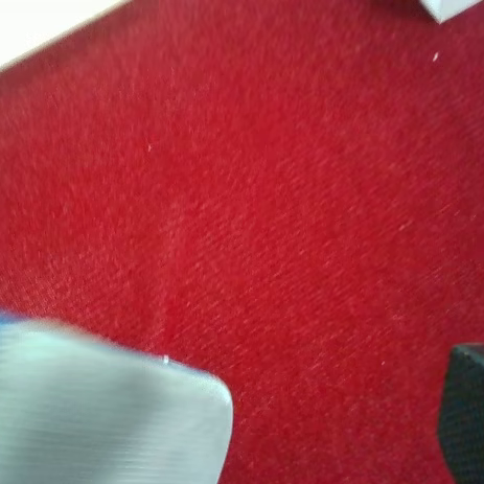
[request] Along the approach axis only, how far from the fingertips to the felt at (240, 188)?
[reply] 0.134 m.
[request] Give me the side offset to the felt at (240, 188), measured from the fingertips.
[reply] 0.028 m to the right, approximately.
